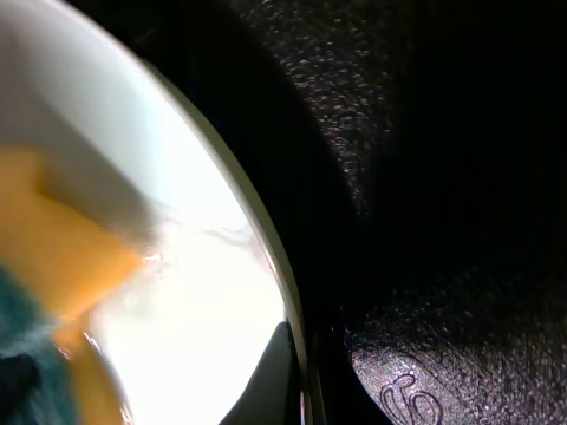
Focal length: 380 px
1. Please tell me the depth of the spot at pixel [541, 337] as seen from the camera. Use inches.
It's roughly 3 in from the lens.
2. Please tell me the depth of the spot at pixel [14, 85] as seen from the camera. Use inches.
It's roughly 4 in from the lens.
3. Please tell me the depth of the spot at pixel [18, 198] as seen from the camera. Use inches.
It's roughly 5 in from the lens.
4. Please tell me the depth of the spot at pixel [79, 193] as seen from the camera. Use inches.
It's roughly 4 in from the lens.
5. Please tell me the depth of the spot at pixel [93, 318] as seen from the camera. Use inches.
It's roughly 5 in from the lens.
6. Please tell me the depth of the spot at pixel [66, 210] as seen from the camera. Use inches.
It's roughly 5 in from the lens.
